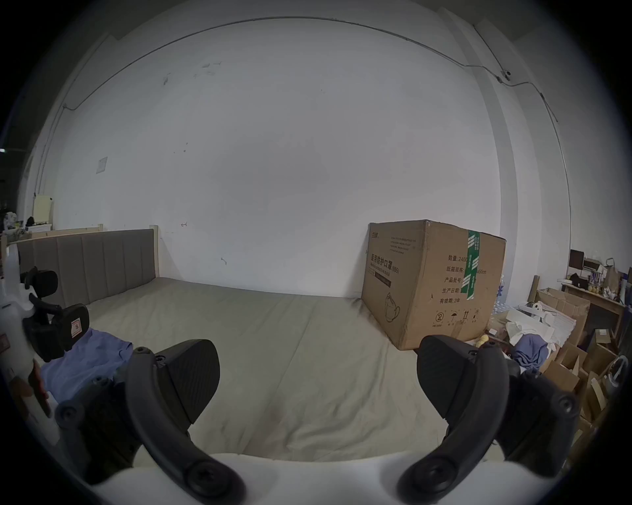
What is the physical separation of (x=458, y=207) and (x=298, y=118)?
1.361 metres

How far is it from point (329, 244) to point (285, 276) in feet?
1.140

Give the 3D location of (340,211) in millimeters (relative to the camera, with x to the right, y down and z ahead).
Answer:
(154, -255, 1141)

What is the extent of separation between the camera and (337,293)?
120.6 centimetres

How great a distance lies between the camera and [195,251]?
1111mm

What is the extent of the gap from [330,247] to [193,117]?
1.445 meters

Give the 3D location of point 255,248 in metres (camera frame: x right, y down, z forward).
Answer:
(-0.377, -0.030, 1.137)

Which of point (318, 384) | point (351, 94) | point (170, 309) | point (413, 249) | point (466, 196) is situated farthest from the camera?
point (466, 196)

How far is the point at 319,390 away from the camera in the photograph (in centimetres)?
40.6

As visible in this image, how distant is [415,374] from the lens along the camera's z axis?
1.504 ft

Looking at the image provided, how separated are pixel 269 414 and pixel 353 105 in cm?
162.9

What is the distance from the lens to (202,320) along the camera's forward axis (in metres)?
0.665

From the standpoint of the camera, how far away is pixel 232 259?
113.4 cm

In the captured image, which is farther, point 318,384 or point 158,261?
point 158,261

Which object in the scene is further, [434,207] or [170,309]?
[434,207]

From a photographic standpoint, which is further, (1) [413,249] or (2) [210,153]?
(2) [210,153]

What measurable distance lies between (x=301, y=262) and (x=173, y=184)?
109.4 centimetres

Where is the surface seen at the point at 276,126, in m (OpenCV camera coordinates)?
(-0.255, -0.834, 1.041)

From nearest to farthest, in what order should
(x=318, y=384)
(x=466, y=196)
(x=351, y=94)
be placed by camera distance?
1. (x=318, y=384)
2. (x=351, y=94)
3. (x=466, y=196)

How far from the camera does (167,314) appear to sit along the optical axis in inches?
24.61

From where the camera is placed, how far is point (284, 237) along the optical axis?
3.743 ft

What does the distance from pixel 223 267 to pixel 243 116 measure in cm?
105.9

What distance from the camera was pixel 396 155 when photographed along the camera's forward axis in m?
1.105
